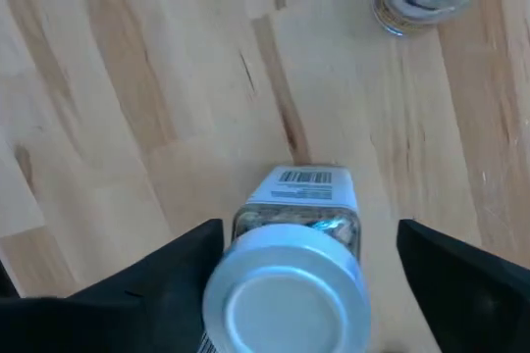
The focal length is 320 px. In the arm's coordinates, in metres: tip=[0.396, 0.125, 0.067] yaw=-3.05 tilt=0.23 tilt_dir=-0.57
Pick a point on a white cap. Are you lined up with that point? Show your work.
White cap: at (287, 304)
Spot straight below the gripper: (312, 232)
Offset right in the picture ≈ -0.004 m
Offset up in the picture ≈ -0.007 m
Picture right, in the arm's axes = (cos(yaw), sin(yaw)) = (cos(-3.05), sin(-3.05)) = (-0.996, -0.091)
Picture up, in the arm's axes = (-sin(yaw), cos(yaw)) = (0.091, -0.996)
Move = offset right × picture right + offset up × picture up = -0.004 × (-0.996, -0.091) + (-0.007) × (0.091, -0.996) = (0.003, 0.007) m
New position = tip + move = (0.396, 0.125) + (0.003, 0.007) = (0.399, 0.132) m
Length of the move = √(0.003² + 0.007²) = 0.008 m
Lined up (within 0.02 m)? 0.008 < 0.02, so yes
